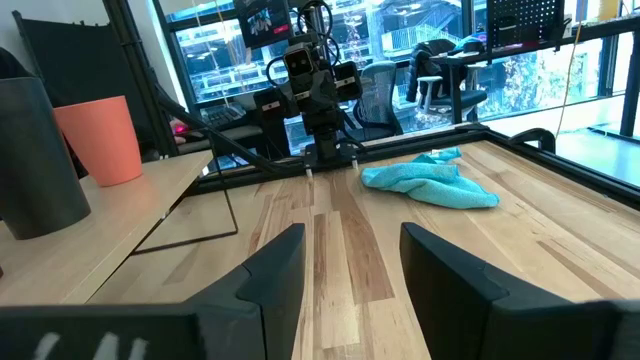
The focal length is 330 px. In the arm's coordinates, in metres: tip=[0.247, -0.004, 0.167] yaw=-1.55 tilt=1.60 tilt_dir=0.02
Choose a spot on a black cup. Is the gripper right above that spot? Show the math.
Black cup: at (35, 161)
Spot straight below the gripper: below the image
Gap right in the image ~ -0.257 m
Gap up in the image ~ 0.162 m
Image right, in the arm's axes = (cos(yaw), sin(yaw)) = (cos(-1.55), sin(-1.55)) = (0.021, -1.000)
Image up, in the arm's axes = (-sin(yaw), cos(yaw)) = (1.000, 0.021)
Move = gap right * image right + gap up * image up = -0.257 * (0.021, -1.000) + 0.162 * (1.000, 0.021) = (0.157, 0.260) m
New position = tip + move = (0.247, -0.004) + (0.157, 0.260) = (0.404, 0.256) m
Distance to move = sqrt(0.157**2 + 0.260**2) = 0.304 m
Lined up (within 0.02 m)? 0.304 >= 0.02, so no
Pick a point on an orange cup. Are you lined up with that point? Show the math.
Orange cup: at (101, 138)
Spot straight below the gripper: below the image
Gap right in the image ~ -0.281 m
Gap up in the image ~ 0.281 m
Image right, in the arm's axes = (cos(yaw), sin(yaw)) = (cos(-1.55), sin(-1.55)) = (0.021, -1.000)
Image up, in the arm's axes = (-sin(yaw), cos(yaw)) = (1.000, 0.021)
Move = gap right * image right + gap up * image up = -0.281 * (0.021, -1.000) + 0.281 * (1.000, 0.021) = (0.275, 0.287) m
New position = tip + move = (0.247, -0.004) + (0.275, 0.287) = (0.522, 0.283) m
Distance to move = sqrt(0.275**2 + 0.287**2) = 0.397 m
Lined up (within 0.02 m)? 0.397 >= 0.02, so no
